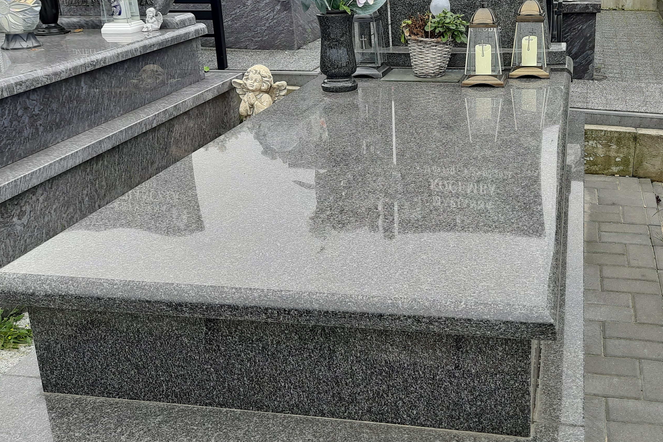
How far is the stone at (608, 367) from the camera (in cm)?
222.7
